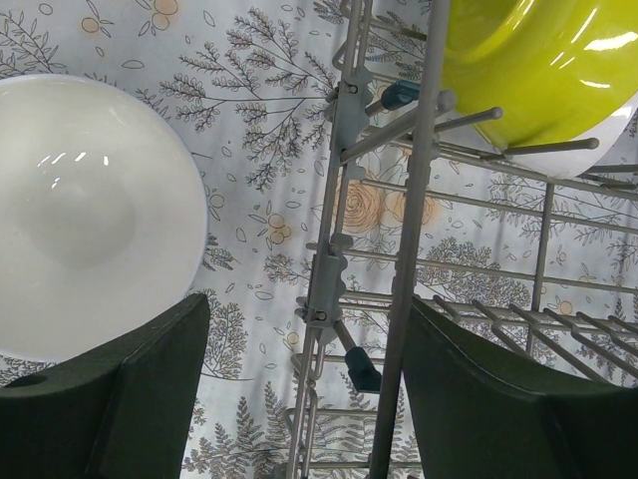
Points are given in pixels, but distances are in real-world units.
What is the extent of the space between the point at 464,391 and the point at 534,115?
0.14 meters

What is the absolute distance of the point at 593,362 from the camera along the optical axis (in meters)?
0.32

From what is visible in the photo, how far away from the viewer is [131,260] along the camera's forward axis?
21.4 cm

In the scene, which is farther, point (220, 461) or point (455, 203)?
point (455, 203)

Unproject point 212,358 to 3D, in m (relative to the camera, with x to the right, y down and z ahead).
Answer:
(-0.063, 0.070, 0.251)

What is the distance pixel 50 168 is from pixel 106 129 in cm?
3.8

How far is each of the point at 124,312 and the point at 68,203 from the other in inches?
2.68

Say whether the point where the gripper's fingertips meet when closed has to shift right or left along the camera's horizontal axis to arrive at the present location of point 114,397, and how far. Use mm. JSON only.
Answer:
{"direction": "left", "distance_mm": 31}

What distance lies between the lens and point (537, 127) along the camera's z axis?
18.9 cm

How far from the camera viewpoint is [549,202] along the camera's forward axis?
30.6 cm

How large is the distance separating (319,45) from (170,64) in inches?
3.51

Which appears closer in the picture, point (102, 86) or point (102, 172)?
point (102, 86)

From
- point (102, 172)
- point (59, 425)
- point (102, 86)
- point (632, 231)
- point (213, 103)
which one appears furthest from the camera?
point (632, 231)

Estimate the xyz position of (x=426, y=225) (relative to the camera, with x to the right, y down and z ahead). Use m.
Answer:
(0.070, -0.009, 0.283)

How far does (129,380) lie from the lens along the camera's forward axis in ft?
0.27

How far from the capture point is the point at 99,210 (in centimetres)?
21.8

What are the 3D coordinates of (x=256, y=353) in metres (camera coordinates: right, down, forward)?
(-0.038, 0.069, 0.257)

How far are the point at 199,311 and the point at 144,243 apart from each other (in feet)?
0.32

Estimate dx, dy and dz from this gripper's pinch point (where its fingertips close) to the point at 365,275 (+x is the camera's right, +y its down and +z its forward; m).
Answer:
(0.035, 0.003, 0.125)

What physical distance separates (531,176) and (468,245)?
0.07 meters

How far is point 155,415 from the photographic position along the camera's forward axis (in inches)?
3.75

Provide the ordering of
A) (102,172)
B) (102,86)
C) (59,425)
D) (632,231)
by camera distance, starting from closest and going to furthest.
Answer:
(59,425)
(102,86)
(102,172)
(632,231)

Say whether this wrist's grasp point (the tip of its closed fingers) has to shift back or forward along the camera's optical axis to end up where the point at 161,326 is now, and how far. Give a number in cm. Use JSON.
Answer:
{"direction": "back", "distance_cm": 4.2}

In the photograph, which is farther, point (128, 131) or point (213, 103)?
point (213, 103)

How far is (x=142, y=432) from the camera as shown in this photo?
8.8 cm

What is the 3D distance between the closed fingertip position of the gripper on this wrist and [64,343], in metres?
0.11

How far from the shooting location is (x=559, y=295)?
1.023 feet
